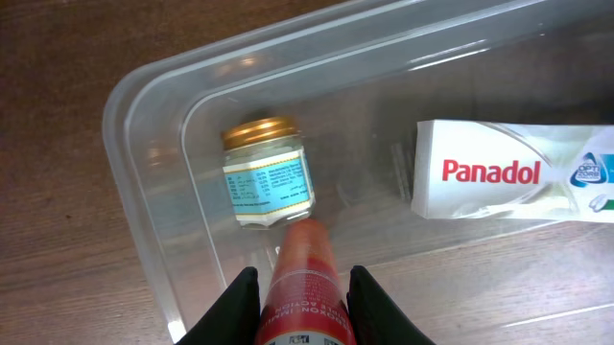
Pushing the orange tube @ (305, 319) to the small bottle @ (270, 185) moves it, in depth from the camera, farther
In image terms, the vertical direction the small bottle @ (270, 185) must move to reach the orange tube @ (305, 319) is down.
